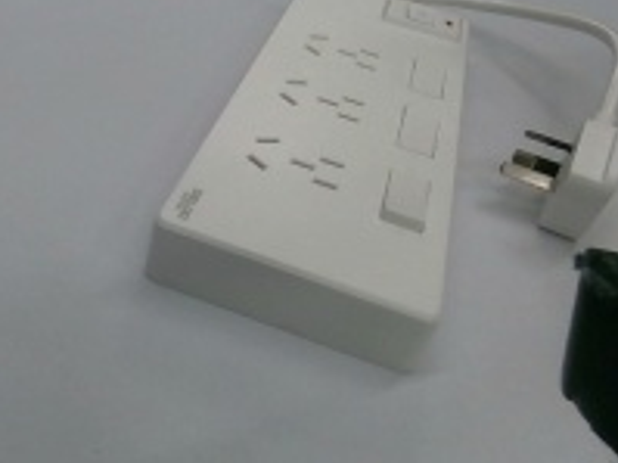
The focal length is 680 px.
Of the power strip @ column 315, row 150 and pixel column 377, row 374, the one in front from the camera's view is pixel column 377, row 374.
In the real scene, the power strip @ column 315, row 150 and pixel column 600, row 278 are separated by 15.9 centimetres, point to point.
Pixel column 222, row 402 lies at roughly 18.2 centimetres from the camera.
Comparing how far pixel column 600, row 278 and pixel column 566, row 125 are from the camera, the farther is pixel column 566, row 125.
